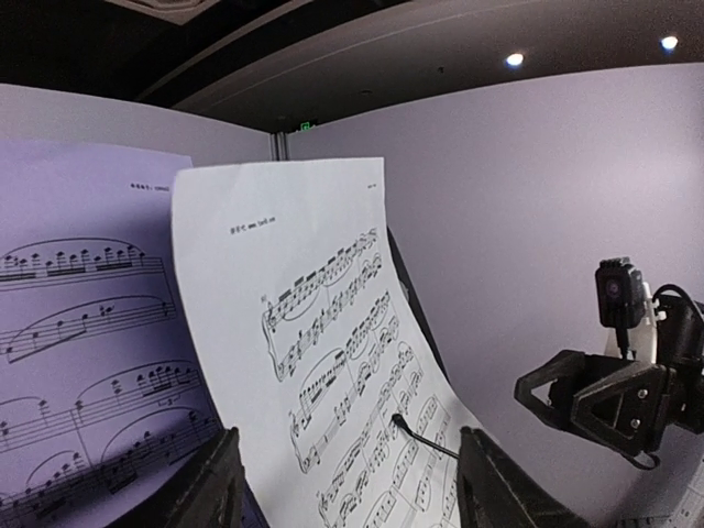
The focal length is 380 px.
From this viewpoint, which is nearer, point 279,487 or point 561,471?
point 279,487

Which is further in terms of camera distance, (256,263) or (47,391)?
(256,263)

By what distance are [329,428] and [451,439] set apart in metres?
0.14

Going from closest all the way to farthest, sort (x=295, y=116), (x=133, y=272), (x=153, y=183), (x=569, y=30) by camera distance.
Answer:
(x=133, y=272) → (x=153, y=183) → (x=569, y=30) → (x=295, y=116)

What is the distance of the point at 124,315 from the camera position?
4.54 inches

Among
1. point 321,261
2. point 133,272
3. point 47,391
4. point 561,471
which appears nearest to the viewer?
point 47,391

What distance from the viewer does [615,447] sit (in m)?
0.18

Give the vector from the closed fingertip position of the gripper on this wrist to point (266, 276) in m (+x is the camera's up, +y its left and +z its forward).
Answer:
(0.045, 0.031, 0.044)

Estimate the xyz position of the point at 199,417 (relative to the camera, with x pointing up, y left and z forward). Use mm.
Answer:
(-59, 56, 124)

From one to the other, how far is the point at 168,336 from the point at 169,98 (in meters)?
3.63

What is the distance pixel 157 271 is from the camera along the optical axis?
0.13 metres

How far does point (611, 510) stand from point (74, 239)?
3.156 ft

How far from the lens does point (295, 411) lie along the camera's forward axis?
0.485 feet

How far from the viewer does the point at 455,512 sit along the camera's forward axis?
20.6 cm

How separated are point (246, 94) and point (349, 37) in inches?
47.68

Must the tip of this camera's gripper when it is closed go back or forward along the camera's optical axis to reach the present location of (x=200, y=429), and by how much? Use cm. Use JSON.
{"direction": "forward", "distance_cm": 2.8}

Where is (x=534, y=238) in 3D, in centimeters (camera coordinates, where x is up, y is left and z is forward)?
(3.8, -33.5, 62.3)

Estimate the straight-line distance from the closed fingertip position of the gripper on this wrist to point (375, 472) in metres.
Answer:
0.12

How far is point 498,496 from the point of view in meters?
0.06

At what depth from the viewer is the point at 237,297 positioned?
0.403 feet

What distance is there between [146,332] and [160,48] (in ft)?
10.55

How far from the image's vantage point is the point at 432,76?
9.610 feet

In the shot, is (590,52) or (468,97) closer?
(468,97)

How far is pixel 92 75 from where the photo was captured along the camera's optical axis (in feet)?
8.23

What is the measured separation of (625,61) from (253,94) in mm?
3261

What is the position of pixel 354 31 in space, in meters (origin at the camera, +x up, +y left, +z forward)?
(1.564, -0.040, 2.255)

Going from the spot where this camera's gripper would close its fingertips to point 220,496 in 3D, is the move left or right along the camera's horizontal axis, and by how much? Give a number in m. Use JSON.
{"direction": "left", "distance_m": 0.032}
